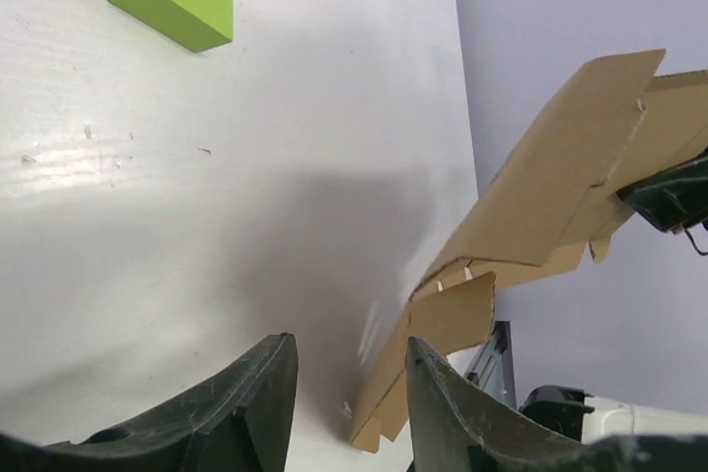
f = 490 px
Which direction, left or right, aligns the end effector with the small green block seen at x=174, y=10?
Left, as far as I can tell.
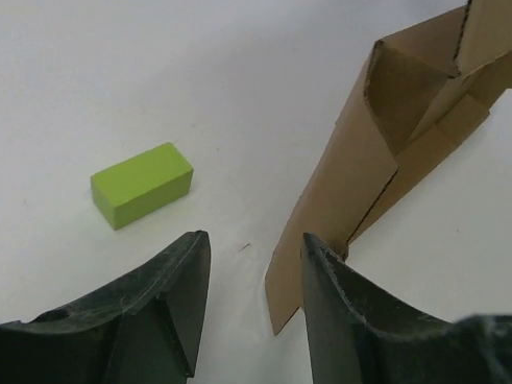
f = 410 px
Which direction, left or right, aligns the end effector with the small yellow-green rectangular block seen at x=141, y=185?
Left, as far as I can tell.
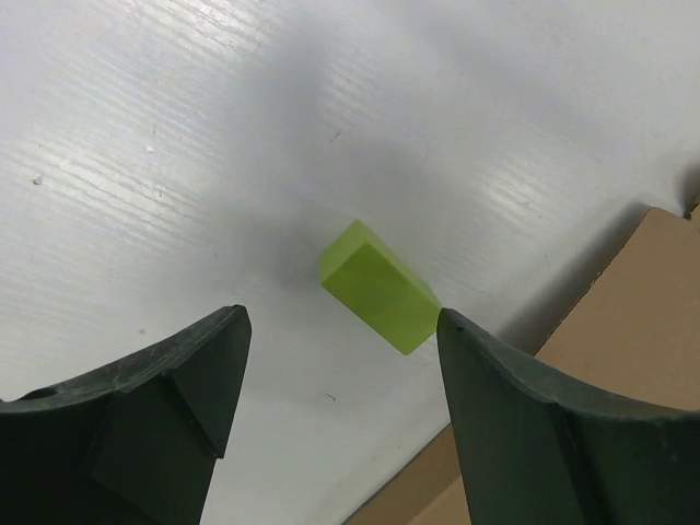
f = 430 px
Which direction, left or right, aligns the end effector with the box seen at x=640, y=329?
Right, as far as I can tell.
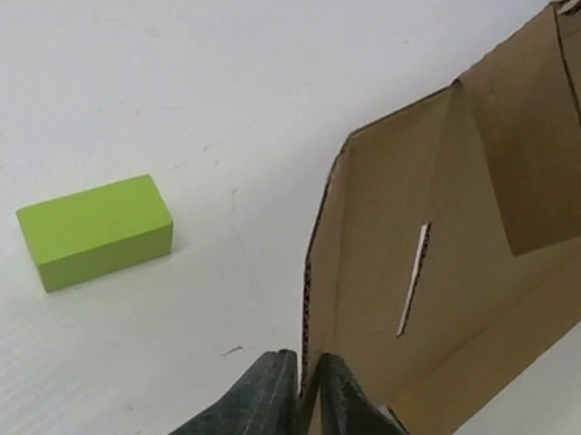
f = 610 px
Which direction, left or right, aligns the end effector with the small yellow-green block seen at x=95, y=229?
Left, as far as I can tell.
